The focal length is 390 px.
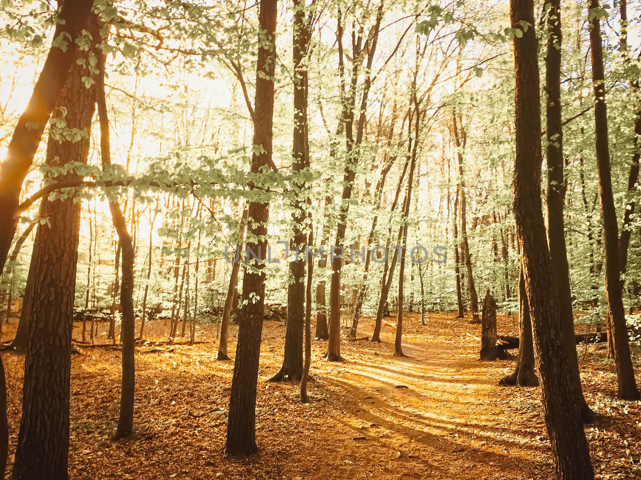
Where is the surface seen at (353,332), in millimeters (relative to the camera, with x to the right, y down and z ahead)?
(1634, 4559, 19053)

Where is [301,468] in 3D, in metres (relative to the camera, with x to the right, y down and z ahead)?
(-0.29, 3.66, 6.18)

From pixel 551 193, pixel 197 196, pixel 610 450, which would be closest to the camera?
pixel 197 196

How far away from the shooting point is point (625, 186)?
12.4m

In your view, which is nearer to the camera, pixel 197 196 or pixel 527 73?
pixel 197 196

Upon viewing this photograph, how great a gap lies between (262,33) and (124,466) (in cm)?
687

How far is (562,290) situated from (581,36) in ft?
41.3

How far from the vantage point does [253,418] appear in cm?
648

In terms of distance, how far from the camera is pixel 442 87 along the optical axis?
16.7 m

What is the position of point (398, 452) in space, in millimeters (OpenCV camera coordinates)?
(1398, 3790, 6830)

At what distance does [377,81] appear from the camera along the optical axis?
14730mm

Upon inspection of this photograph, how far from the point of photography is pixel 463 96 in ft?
45.0

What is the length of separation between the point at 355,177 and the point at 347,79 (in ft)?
10.2

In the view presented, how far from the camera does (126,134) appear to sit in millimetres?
18536

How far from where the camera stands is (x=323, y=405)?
9.04 m

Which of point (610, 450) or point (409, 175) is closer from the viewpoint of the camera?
point (610, 450)

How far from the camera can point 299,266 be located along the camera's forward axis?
35.1ft

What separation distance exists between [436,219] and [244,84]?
14.3m

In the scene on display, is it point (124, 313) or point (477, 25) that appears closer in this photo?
point (124, 313)

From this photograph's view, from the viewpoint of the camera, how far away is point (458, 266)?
27.6 metres

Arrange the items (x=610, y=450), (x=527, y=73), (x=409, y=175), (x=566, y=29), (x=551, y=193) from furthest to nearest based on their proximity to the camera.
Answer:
(x=409, y=175)
(x=566, y=29)
(x=551, y=193)
(x=610, y=450)
(x=527, y=73)

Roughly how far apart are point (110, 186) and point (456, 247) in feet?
91.5

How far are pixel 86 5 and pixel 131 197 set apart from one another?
1548 mm
